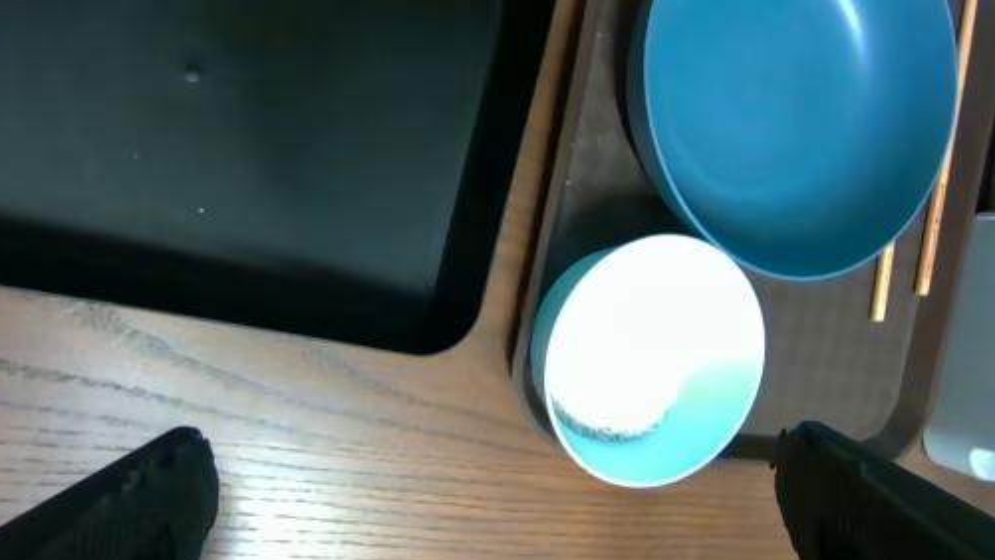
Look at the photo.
What move do the gripper fingers need, in their own frame, to reach the black tray at (197, 64)? Answer in inches.
Answer:
Left by 4.8 inches, then up by 0.7 inches, then forward by 7.8 inches
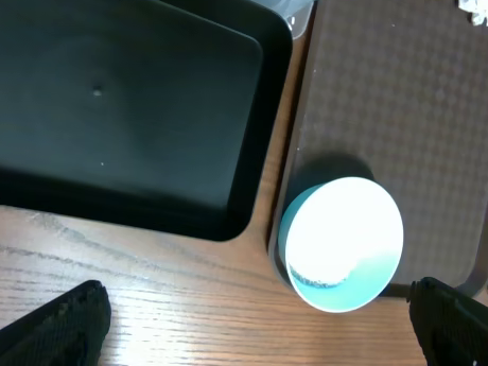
What move do the gripper fingers need, in their own frame, to reach the black tray at (100, 86)? Answer in inches.
Answer:
Left by 4.8 inches, then up by 0.7 inches, then forward by 7.8 inches
